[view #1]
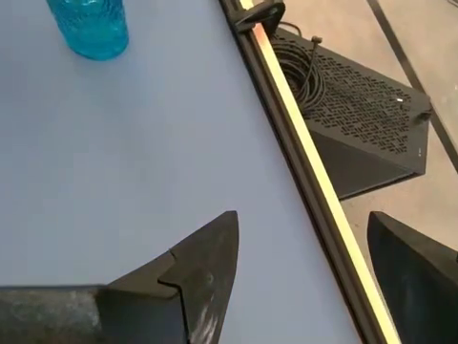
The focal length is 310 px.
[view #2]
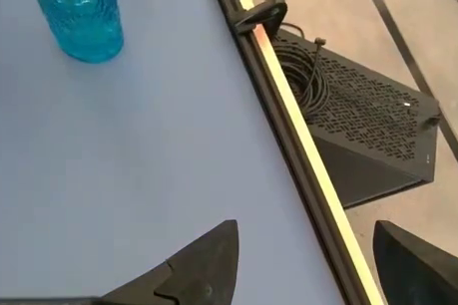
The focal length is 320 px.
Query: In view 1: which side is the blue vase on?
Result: left
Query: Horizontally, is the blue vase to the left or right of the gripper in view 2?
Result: left
